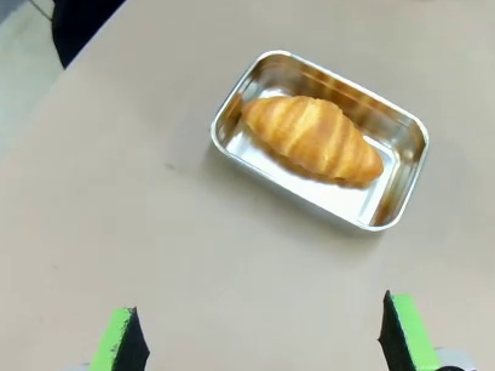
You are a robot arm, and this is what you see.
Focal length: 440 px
Tell me the actual length of the golden croissant-shaped bread near x=305, y=129.
(A) 0.217 m (B) 0.626 m (C) 0.128 m (D) 0.369 m

C

the golden croissant-shaped bread near x=305, y=129 how wide
(A) 0.070 m (B) 0.108 m

A

depth from camera for the golden croissant-shaped bread near x=305, y=129
(A) 0.607 m (B) 0.404 m (C) 0.269 m (D) 0.179 m

B

